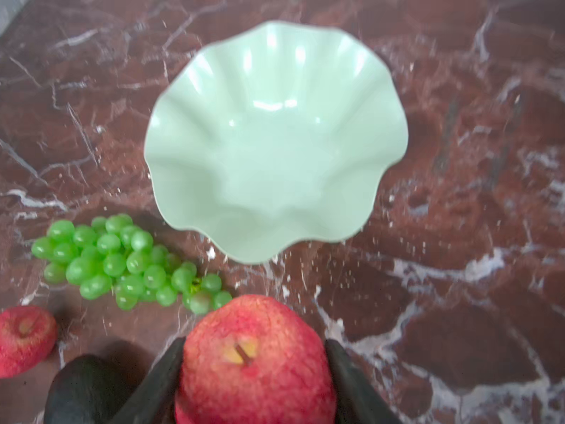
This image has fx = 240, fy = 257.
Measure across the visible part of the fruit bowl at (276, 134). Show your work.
Real span ≈ 21.1 cm
Edge pixels: (151, 173), (401, 104)
Span in pixels = √((401 - 151)² + (173 - 104)²) = 259 px
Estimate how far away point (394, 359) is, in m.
0.186
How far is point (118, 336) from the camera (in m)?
0.236
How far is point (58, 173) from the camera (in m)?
0.327
